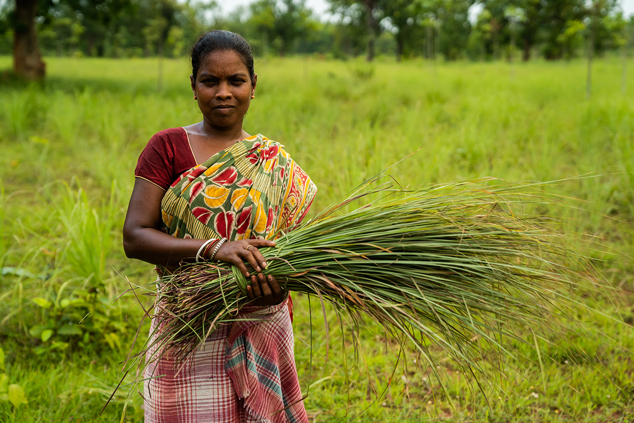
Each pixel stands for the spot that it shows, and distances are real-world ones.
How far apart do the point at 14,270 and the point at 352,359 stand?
6.12ft

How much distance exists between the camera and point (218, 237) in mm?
1210

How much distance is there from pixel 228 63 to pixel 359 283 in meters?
0.69

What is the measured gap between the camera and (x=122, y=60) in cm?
1684

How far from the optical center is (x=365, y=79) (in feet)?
26.6

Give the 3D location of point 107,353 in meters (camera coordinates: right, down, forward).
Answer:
(-1.05, 0.71, 2.24)

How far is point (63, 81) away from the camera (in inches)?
325

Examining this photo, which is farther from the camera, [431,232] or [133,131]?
[133,131]

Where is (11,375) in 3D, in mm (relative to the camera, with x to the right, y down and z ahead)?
(-1370, 733, 2008)

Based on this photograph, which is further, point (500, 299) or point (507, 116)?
point (507, 116)

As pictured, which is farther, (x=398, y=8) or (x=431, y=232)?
(x=398, y=8)

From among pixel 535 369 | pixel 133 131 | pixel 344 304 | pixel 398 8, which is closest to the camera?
pixel 344 304

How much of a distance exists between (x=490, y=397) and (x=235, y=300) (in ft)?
4.57

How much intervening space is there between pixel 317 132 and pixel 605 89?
16.9 ft

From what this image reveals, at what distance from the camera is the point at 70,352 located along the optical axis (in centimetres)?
222

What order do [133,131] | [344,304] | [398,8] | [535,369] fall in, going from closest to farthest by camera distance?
[344,304], [535,369], [133,131], [398,8]

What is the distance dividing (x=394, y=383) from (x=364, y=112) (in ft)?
12.9

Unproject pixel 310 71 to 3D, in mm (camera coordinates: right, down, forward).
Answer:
(-148, -3136, 10055)

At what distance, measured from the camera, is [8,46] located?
28484 millimetres

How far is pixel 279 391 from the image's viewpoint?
53.4 inches

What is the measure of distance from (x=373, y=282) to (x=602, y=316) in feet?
6.39

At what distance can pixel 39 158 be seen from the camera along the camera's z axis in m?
4.02

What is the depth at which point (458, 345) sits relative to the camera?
3.76 ft
